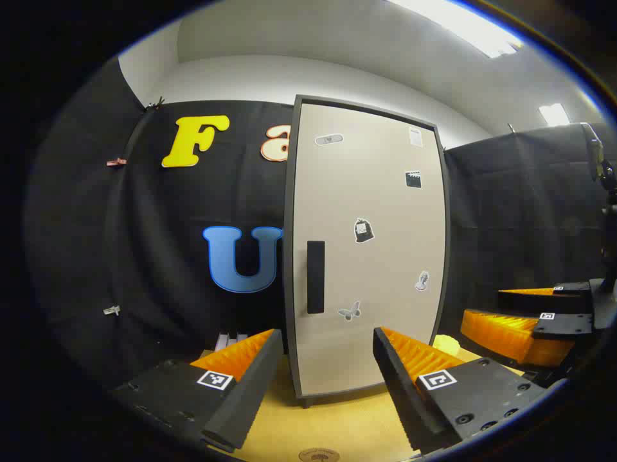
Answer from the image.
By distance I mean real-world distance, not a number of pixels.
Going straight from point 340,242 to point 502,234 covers 1301 mm.
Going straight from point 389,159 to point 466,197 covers 1151 mm.
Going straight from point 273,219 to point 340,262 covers 520 mm.
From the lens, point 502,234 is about 891 mm away.
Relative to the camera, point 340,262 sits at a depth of 371 mm.
